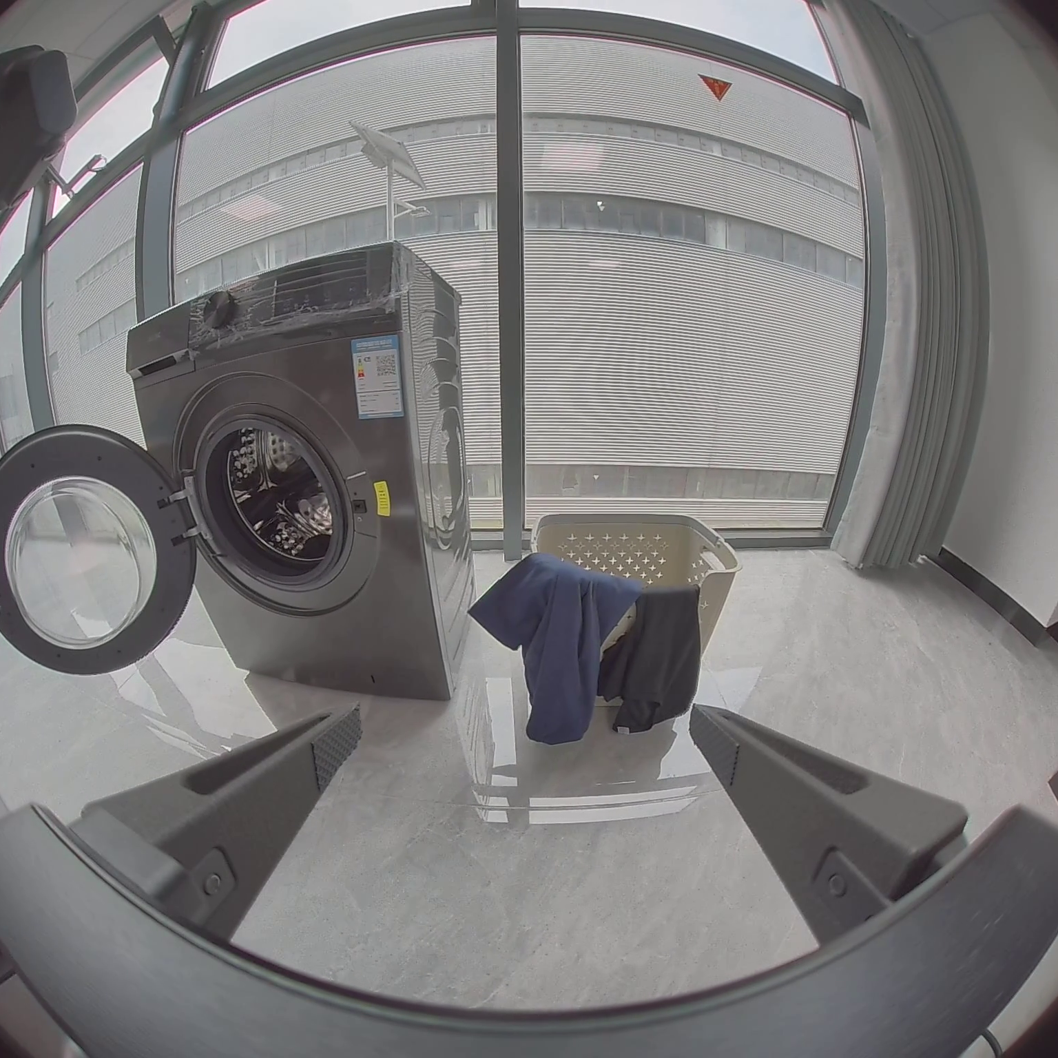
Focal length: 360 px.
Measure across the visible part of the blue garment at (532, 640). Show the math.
Real size ≈ 22.7 cm
Opposite edges: (473, 617), (599, 666)
Size in the image = sqrt((599 - 473)^2 + (666 - 617)^2) = 135 px
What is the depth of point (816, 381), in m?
1.121
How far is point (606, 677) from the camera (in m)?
0.620
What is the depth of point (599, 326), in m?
1.091
